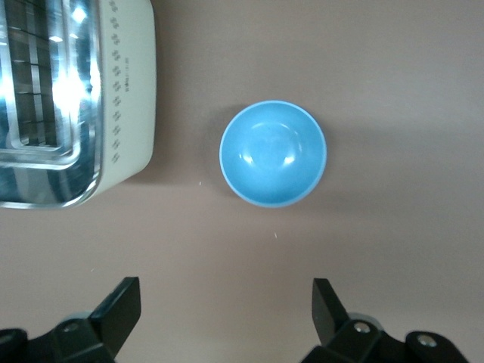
Q1. What distance is the blue bowl at (x=273, y=145) from the camera at (cm)? Write numbers in words.
A1. forty centimetres

Q2. Where's the blue bowl at (x=273, y=145) relative to the claw, left or right?
A2. right

Q3. vertical offset of the blue bowl at (x=273, y=145) from the tool axis in the tool frame (cm)? Write numbers in words.
A3. nine centimetres up

